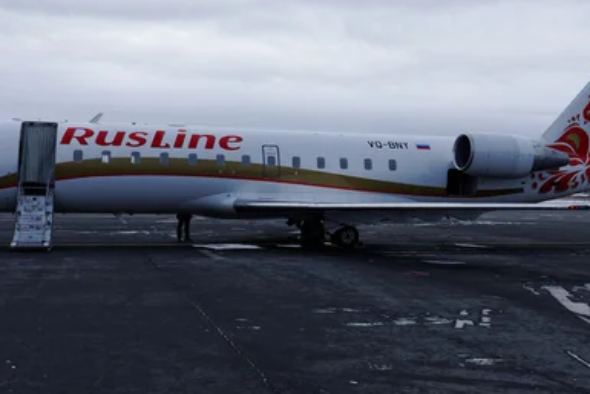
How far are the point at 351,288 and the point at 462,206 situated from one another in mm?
6808

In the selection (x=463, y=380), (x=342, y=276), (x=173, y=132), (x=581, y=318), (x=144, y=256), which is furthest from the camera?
(x=173, y=132)

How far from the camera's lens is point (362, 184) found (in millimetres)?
21883

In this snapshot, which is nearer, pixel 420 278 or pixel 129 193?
pixel 420 278

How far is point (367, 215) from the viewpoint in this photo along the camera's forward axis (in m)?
19.3

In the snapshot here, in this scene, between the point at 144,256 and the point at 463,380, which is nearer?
the point at 463,380

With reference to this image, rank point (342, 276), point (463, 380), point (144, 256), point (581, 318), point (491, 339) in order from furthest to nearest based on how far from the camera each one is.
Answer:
point (144, 256) → point (342, 276) → point (581, 318) → point (491, 339) → point (463, 380)

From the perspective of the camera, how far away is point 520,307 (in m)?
10.8

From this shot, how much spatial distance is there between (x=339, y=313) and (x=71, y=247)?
37.5ft

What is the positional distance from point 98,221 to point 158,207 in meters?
15.7

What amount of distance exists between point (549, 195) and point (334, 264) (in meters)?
10.6

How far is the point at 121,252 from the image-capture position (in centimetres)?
1823

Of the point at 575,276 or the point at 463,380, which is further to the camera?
the point at 575,276

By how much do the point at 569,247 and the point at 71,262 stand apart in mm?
15156

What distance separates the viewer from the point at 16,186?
18679 millimetres

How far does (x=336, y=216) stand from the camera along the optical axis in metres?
19.8

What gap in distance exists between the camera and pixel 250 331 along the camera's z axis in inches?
344

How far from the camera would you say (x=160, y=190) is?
19.6 m

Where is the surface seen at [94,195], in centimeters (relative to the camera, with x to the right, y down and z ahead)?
(-549, -5, 1914)

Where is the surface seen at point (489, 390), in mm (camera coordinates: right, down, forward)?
(1747, 1728, 6425)

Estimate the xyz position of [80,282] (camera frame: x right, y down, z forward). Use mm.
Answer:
(-3804, 1516, 12494)

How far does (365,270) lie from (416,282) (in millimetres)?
1944

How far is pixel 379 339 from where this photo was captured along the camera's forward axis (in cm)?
839
